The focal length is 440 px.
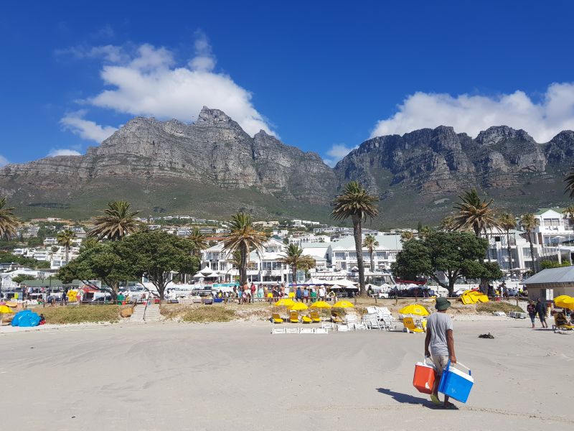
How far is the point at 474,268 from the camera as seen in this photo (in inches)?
1938

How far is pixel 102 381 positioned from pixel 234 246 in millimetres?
39004

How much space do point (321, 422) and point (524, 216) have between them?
79844 mm

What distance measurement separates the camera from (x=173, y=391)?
8.96 m

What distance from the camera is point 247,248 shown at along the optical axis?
1946 inches

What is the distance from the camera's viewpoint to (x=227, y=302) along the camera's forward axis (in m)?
38.6

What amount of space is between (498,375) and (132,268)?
3722 centimetres

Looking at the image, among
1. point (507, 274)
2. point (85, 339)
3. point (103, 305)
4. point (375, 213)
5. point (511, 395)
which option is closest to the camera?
point (511, 395)

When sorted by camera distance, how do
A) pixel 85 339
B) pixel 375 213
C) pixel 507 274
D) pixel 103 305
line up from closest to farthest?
pixel 85 339 < pixel 103 305 < pixel 375 213 < pixel 507 274

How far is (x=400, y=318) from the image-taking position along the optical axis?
2909 cm

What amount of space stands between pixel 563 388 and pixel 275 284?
56.7 m

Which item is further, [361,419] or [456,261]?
[456,261]

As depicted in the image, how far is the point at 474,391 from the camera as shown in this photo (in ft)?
28.9

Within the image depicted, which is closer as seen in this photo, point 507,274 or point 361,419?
point 361,419

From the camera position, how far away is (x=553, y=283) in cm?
3791

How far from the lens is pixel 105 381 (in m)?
10.2

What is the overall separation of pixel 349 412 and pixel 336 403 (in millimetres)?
686

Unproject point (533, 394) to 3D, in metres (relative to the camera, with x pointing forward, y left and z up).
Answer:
(8.45, -4.70, -3.41)

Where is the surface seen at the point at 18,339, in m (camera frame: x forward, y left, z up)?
(21.14, 12.82, -5.90)

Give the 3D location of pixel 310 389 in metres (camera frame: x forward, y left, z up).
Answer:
(9.06, -0.48, -3.56)

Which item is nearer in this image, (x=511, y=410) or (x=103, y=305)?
(x=511, y=410)

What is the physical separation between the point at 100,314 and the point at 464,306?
88.0 feet

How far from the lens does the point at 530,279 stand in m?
42.6
